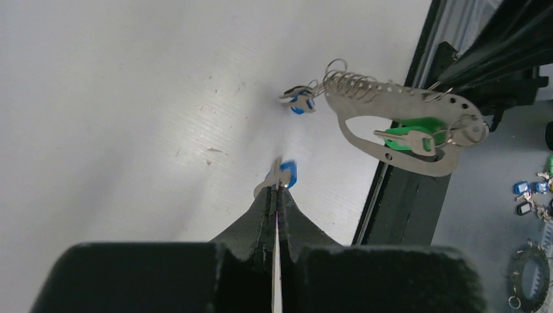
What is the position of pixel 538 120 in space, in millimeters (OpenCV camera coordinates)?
(574, -85, 621)

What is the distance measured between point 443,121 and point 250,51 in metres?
0.24

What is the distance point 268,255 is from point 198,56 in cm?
31.1

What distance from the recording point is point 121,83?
11.73 inches

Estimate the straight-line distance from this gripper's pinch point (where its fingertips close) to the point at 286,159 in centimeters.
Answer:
22.2

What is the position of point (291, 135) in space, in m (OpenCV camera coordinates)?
(0.015, -0.030, 0.375)

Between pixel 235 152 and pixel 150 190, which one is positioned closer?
pixel 150 190

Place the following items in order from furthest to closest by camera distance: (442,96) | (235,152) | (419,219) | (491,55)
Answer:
(419,219)
(235,152)
(442,96)
(491,55)

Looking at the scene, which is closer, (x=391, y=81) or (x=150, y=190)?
(x=150, y=190)

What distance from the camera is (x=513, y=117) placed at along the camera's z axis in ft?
1.91

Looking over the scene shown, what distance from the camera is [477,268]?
0.53 meters

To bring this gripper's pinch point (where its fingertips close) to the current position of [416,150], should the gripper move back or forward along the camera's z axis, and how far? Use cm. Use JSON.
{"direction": "forward", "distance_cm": 7.9}

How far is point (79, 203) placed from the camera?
280 mm

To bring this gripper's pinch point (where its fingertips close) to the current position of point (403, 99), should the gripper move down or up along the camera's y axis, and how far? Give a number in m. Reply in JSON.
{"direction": "up", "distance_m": 0.064}

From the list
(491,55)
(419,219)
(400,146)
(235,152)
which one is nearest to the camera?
(491,55)

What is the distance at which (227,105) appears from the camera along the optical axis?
1.124 feet

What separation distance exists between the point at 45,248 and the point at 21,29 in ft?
0.69

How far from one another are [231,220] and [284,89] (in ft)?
0.59

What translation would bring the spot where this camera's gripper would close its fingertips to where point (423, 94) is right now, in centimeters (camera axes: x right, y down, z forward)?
(10.4, -6.4, 5.2)

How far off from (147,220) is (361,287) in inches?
12.50

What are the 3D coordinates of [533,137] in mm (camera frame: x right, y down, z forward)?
(552, -47, 610)

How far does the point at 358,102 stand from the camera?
0.831ft

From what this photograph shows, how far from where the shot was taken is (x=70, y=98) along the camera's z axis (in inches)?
11.00

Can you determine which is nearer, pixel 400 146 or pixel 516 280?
pixel 400 146

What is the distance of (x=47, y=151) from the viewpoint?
271 millimetres

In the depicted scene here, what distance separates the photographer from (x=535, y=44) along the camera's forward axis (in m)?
0.15

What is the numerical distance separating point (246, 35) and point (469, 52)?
0.25m
